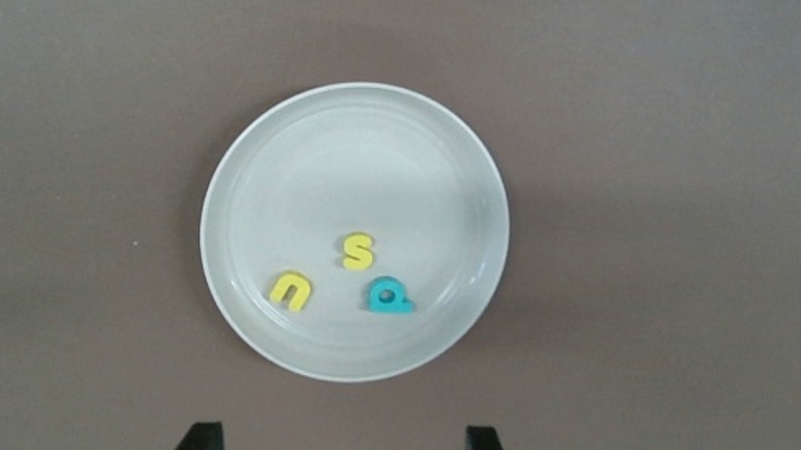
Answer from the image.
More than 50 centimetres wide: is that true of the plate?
No.
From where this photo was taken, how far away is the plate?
Close to 41.8 centimetres.
